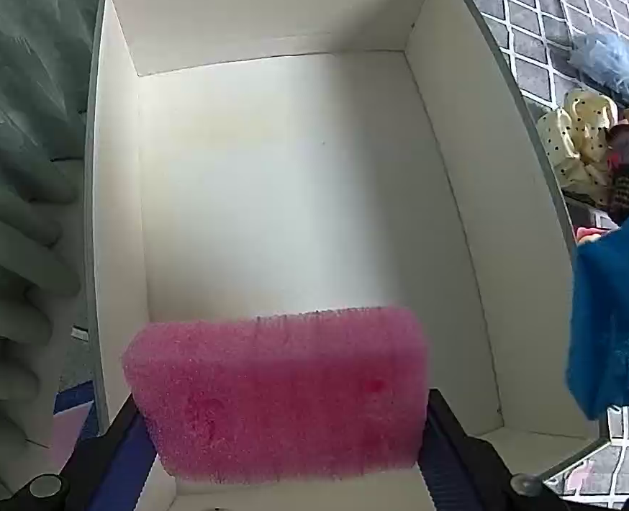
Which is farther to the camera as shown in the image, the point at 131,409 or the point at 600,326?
the point at 131,409

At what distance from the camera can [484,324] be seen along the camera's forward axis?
253 millimetres

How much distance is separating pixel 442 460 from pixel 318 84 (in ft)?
0.844

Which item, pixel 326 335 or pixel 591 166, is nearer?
pixel 326 335

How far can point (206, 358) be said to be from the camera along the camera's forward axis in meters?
0.090

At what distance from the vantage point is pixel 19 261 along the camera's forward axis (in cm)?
57.9

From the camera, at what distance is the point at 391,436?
0.094m

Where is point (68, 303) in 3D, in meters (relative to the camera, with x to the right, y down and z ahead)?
(-0.478, 0.088, 0.761)

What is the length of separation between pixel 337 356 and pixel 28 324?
0.768m

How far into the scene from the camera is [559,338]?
0.182m

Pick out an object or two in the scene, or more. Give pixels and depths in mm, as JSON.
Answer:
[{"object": "open white box", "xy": [296, 9], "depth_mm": 247}, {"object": "pink sponge", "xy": [278, 390], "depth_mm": 91}]

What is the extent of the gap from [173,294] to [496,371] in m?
0.193

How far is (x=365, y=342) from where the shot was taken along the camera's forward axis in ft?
0.306

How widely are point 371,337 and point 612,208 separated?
0.244 meters

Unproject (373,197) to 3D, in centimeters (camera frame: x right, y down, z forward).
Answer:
(3.6, -3.5, 26.6)

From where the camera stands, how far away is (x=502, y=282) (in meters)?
0.230

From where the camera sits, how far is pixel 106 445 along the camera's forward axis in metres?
0.080
